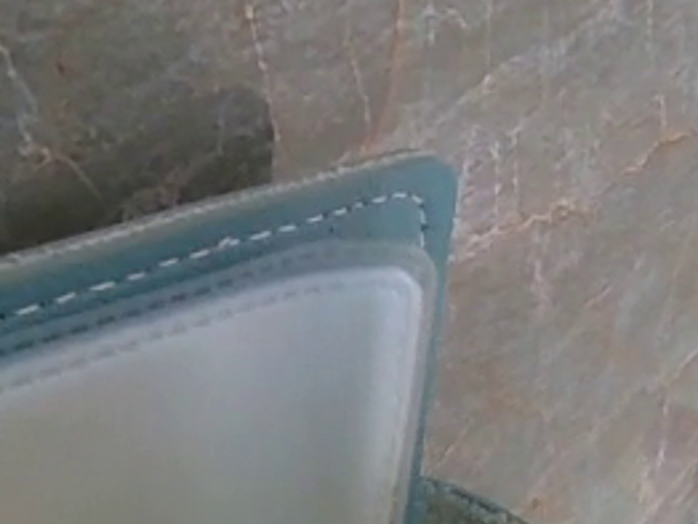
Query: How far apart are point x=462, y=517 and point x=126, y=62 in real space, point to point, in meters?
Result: Approximately 0.063 meters.
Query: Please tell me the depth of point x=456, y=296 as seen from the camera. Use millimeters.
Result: 134 millimeters, roughly.
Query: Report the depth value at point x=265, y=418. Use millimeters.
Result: It's 82 millimeters away.
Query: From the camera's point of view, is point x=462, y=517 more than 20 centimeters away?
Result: No
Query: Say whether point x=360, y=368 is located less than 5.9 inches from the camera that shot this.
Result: Yes
